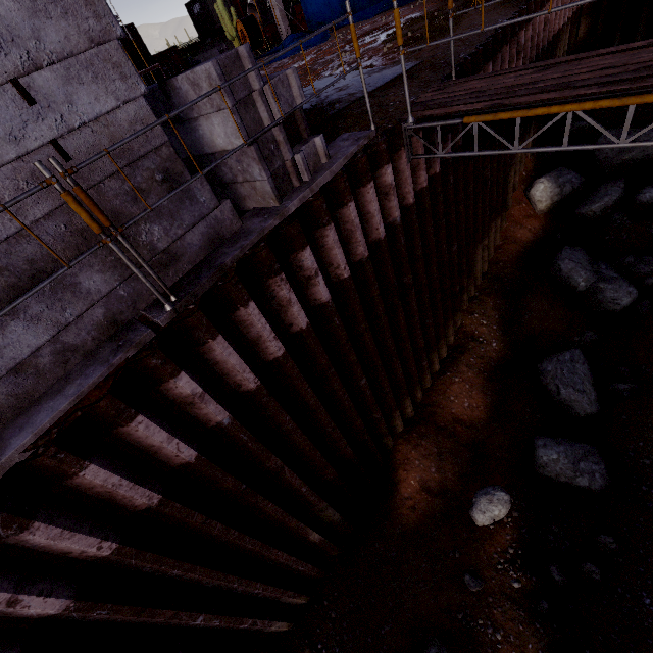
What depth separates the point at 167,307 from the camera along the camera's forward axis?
10.3 ft

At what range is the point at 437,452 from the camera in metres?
7.74

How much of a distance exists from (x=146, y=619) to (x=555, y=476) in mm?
7494

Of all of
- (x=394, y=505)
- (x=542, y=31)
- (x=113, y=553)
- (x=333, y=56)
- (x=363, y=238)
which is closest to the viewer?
(x=113, y=553)

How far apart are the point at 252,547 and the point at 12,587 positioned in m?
2.80

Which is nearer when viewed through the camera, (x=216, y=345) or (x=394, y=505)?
(x=216, y=345)

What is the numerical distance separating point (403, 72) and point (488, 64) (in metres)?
3.59

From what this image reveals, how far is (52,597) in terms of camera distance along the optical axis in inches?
108

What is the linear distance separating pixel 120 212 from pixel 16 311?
3.83 ft

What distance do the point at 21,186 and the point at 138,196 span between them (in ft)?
2.70

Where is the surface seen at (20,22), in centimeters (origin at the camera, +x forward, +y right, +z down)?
(227, -213, -211)

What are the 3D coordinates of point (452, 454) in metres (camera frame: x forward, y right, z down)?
(7.77, 3.00, 3.05)

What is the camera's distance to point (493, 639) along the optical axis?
5.79m

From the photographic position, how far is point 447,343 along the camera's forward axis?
365 inches

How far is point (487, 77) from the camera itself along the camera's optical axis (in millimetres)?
4750

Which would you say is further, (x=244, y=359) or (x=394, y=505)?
(x=394, y=505)

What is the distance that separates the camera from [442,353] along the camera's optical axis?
9.01m

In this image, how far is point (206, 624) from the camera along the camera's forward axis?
4445mm

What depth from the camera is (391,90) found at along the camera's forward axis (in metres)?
6.13

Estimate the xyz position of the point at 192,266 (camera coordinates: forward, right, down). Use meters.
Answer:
(3.65, -1.50, -0.67)

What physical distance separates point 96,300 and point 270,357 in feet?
6.18

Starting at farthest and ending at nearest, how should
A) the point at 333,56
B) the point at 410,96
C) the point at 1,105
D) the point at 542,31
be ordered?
the point at 333,56 → the point at 542,31 → the point at 410,96 → the point at 1,105
